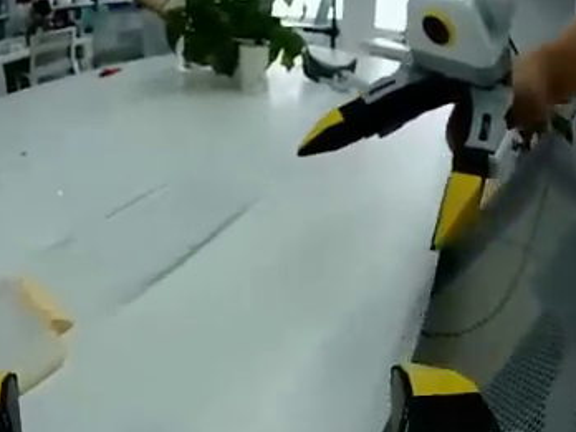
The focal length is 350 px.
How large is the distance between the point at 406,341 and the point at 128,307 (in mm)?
218

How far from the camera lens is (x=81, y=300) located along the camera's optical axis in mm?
238

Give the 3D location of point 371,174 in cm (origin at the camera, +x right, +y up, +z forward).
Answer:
(12.1, 5.7, 49.1)

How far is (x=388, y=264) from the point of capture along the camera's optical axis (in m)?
0.329

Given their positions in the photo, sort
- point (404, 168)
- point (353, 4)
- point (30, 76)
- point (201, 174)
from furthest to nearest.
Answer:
point (353, 4)
point (30, 76)
point (404, 168)
point (201, 174)

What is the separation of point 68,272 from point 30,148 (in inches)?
13.80

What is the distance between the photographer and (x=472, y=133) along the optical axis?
0.212 m

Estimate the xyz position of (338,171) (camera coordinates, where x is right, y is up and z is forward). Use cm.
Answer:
(7.1, 6.1, 48.4)

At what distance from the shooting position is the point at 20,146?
0.466 m

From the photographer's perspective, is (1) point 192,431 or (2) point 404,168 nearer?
(1) point 192,431

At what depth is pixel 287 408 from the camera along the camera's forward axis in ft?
0.649

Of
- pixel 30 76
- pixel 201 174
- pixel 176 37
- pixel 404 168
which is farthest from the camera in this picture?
pixel 30 76

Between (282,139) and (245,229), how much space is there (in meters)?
0.253

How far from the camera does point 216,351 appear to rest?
0.739 feet

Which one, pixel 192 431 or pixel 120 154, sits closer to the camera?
pixel 192 431

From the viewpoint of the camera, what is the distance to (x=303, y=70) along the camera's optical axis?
3.271ft

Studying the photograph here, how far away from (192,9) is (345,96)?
0.436m

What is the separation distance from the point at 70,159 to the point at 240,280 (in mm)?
342

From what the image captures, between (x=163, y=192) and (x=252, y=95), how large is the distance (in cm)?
47.9

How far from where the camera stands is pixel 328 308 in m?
0.273

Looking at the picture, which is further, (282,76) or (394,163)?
(282,76)

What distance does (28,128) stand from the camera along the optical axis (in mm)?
537

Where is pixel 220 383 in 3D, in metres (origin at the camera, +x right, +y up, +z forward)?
(-0.039, -0.108, 0.205)
